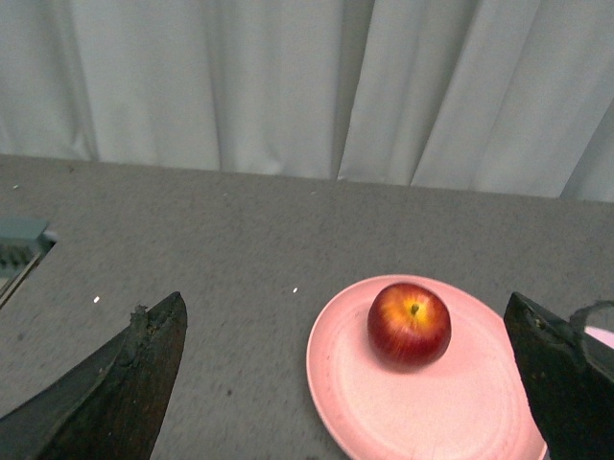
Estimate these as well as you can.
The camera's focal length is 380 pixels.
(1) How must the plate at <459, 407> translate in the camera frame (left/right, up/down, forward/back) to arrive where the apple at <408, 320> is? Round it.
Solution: left by 5 cm / up by 8 cm / back by 1 cm
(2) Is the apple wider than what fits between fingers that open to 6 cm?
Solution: yes
